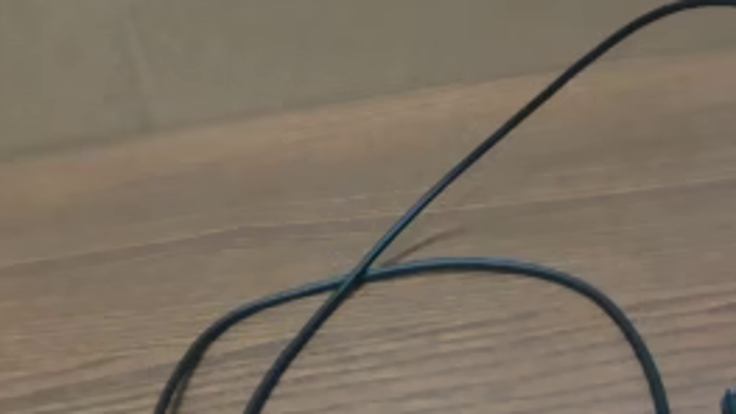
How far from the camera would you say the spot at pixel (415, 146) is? Relative to the camera, the spot at pixel (415, 146) sits at a depth of 56.2cm.
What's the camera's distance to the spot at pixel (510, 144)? The spot at pixel (510, 144) is at a depth of 54.3cm.
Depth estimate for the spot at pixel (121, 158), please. The spot at pixel (121, 158) is at a depth of 61.6cm.
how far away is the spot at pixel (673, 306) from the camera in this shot The spot at pixel (673, 306) is at a depth of 40.1cm.
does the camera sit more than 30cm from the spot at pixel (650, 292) yes
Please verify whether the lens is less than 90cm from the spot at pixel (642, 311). yes
